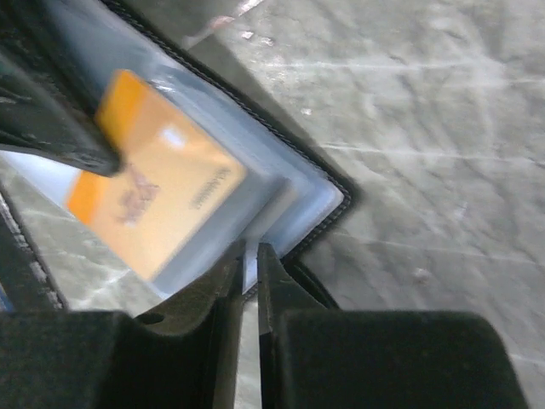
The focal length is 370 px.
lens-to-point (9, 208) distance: 235 mm.
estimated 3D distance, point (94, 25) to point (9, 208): 165 mm.
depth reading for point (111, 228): 164 mm.
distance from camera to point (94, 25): 128 mm.
